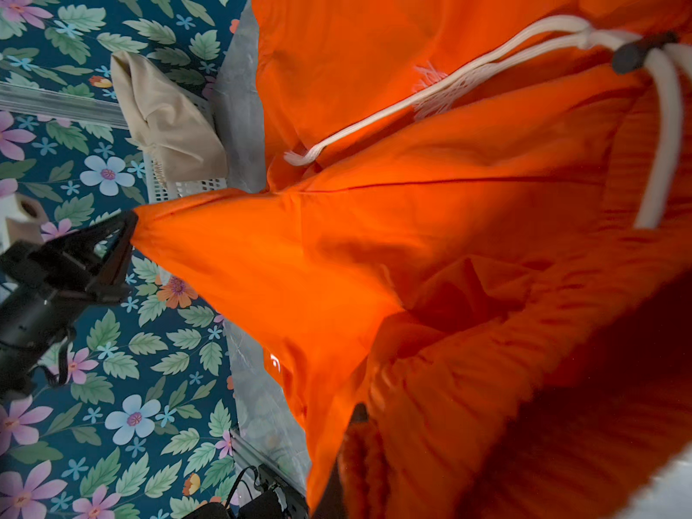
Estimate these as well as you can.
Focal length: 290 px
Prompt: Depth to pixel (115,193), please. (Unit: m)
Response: 0.733 metres.

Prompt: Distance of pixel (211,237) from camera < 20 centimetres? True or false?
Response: False.

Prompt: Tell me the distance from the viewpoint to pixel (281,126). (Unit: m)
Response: 0.363 metres.

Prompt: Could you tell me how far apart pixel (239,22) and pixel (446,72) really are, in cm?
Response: 45.7 centimetres.

